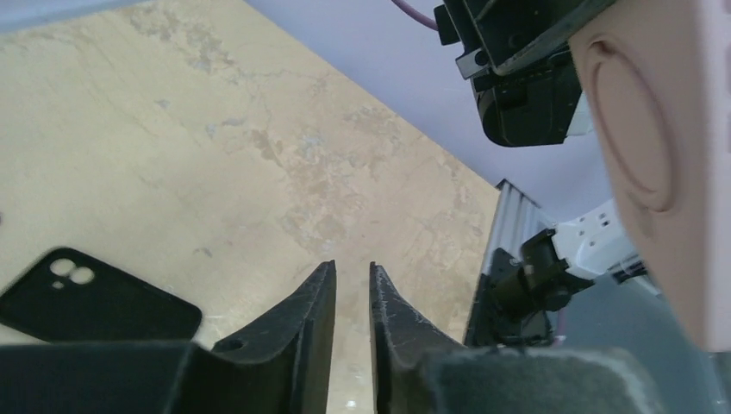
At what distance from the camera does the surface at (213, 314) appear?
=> ~37.8 cm
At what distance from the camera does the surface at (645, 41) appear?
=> ~8.0 cm
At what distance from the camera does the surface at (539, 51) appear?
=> ~12.1 cm
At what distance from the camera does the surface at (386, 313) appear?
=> ~9.2 cm
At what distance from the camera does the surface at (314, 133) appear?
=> ~60.5 cm
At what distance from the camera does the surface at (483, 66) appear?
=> ~15.3 cm
